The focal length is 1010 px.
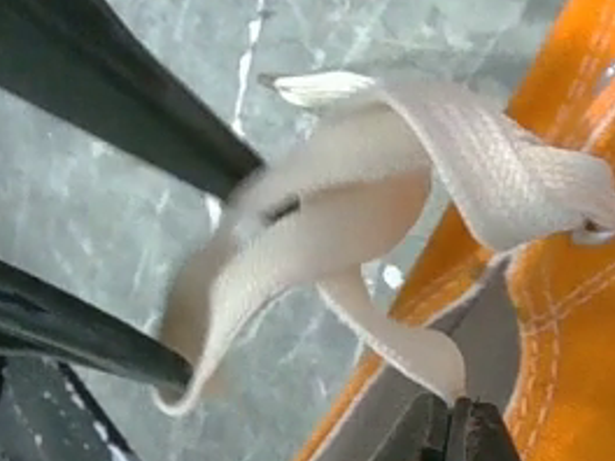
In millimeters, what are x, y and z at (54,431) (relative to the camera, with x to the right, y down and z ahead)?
(-104, 85, 446)

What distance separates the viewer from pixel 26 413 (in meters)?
0.470

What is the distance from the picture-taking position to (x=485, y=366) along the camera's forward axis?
152 mm

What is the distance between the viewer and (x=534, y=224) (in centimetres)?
12.2

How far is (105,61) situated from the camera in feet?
0.534

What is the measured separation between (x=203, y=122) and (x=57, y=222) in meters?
0.275

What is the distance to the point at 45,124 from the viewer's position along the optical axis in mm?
434

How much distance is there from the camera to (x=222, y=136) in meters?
0.173

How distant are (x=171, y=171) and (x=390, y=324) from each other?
6.1 centimetres

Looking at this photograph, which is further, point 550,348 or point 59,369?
point 59,369

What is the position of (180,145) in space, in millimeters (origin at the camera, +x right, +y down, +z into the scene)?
(-20, -14, 173)

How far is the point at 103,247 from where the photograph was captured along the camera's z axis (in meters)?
0.399

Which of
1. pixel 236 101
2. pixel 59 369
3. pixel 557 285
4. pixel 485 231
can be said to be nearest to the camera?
pixel 485 231

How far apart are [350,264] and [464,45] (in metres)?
0.104

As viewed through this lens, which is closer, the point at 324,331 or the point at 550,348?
the point at 550,348

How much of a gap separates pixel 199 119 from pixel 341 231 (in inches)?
1.44

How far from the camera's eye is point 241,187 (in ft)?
0.545
